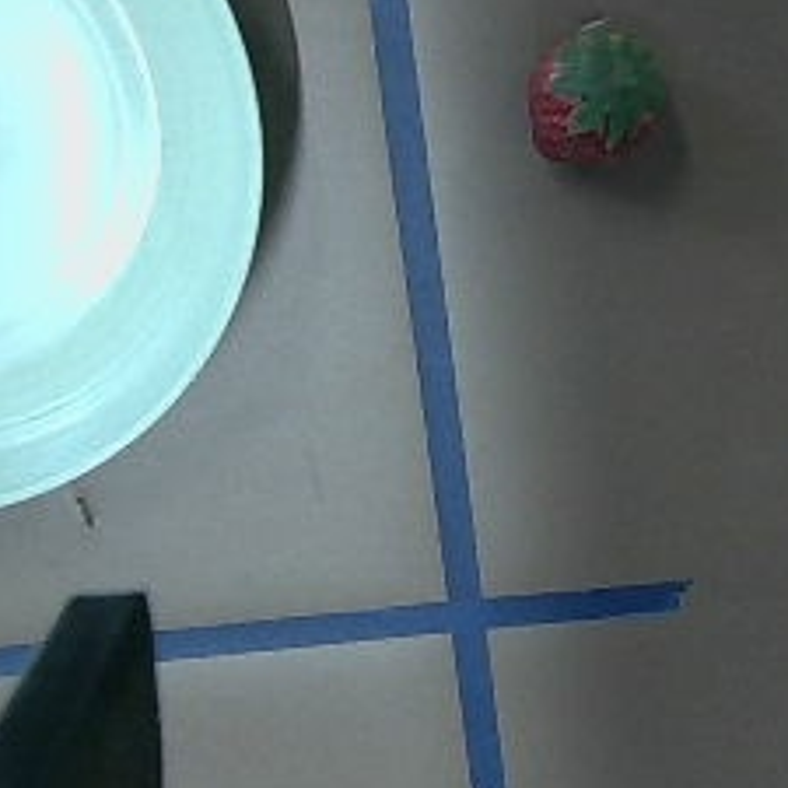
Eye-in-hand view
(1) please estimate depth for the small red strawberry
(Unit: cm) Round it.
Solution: 38
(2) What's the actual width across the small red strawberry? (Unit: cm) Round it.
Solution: 4
